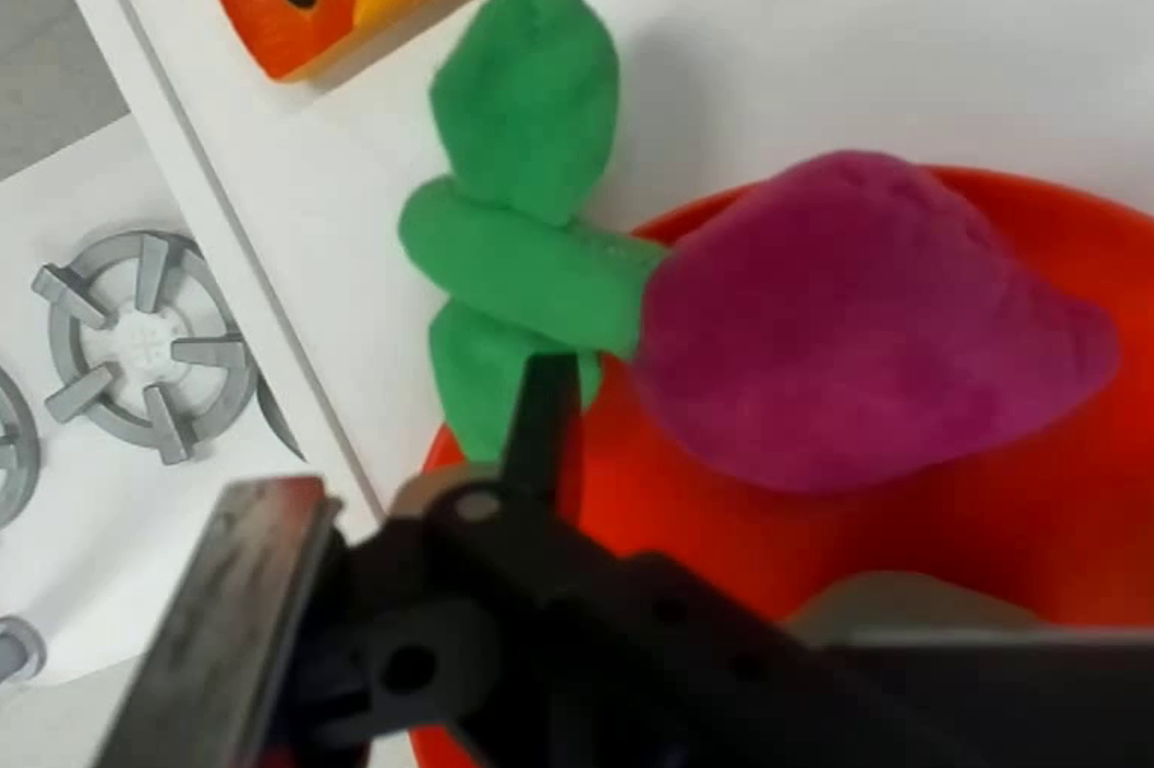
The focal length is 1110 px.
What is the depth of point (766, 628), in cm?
8.9
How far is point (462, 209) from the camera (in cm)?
17.5
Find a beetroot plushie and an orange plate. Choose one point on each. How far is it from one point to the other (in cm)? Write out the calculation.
Beetroot plushie: pixel (846, 343), depth ≈ 15.9 cm
Orange plate: pixel (1054, 522), depth ≈ 19.5 cm
Gap in the image plane ≈ 5.4 cm
Depth gap = 19.5 − 15.9 = 3.6 cm
Distance = √(gap in the image plane² + depth gap²) = √(5.4² + 3.6²) = 6.5 cm
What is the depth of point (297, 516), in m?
0.109
